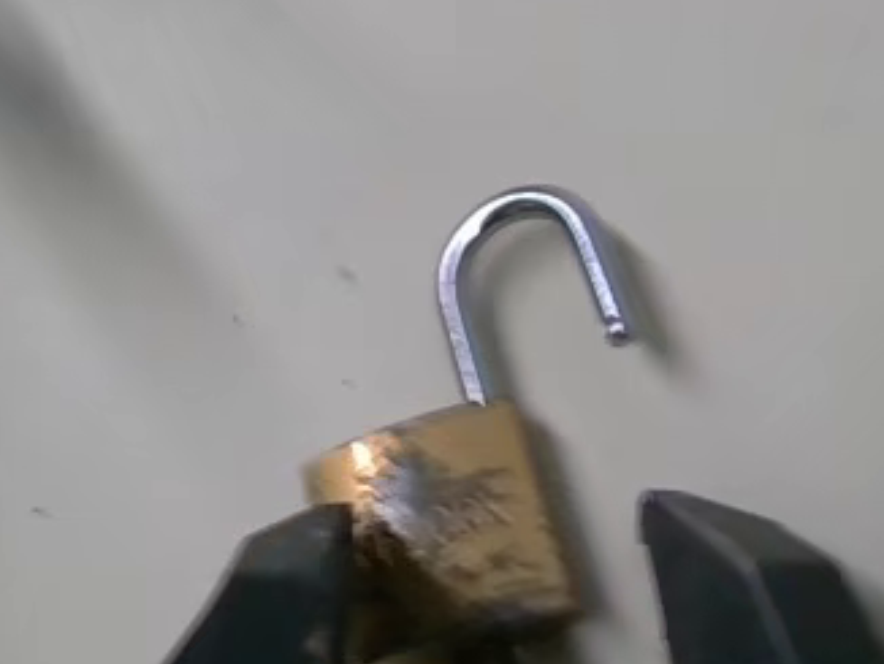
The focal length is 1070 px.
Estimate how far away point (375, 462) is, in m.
0.111
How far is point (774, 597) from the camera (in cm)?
7.5
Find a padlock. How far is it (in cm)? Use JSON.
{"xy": [470, 578], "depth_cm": 10.6}
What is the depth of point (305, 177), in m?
0.144
